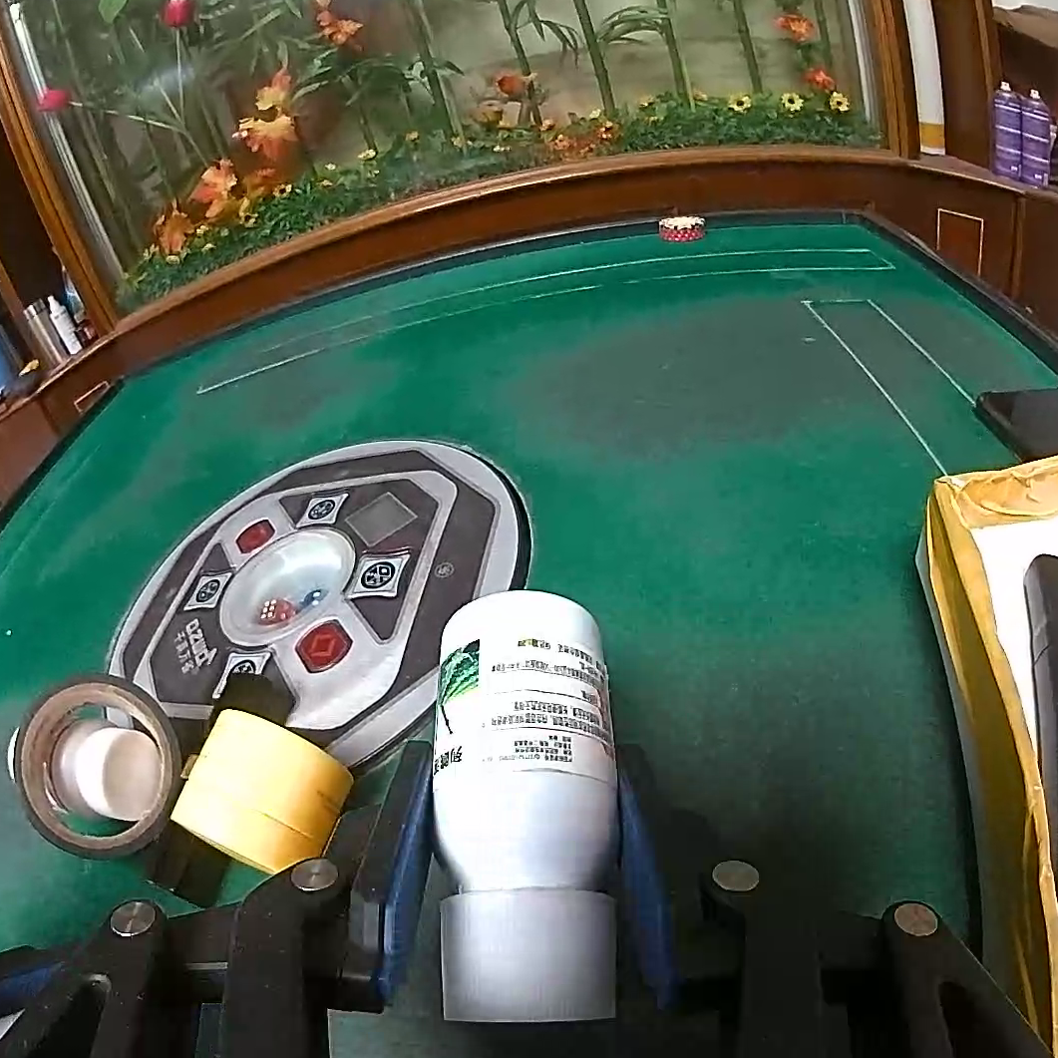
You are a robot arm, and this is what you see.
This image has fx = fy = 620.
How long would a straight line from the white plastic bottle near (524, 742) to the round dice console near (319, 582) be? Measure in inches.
6
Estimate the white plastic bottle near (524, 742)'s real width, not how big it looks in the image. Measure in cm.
3
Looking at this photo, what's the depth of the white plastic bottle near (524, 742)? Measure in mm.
97
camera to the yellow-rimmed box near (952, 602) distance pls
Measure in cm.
12
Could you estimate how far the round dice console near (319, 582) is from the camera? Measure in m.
0.22
